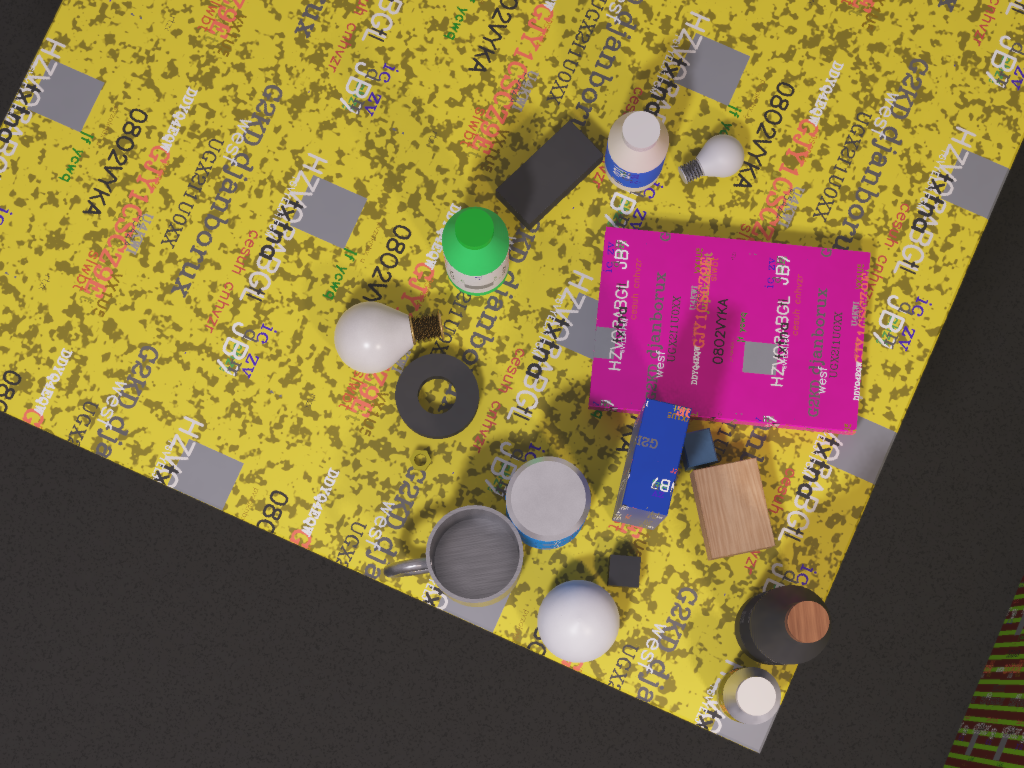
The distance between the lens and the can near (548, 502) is 170 cm.
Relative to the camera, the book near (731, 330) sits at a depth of 182 cm.
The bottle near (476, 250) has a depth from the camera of 171 cm.
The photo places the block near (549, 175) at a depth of 183 cm.
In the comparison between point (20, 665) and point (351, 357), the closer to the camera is point (351, 357).
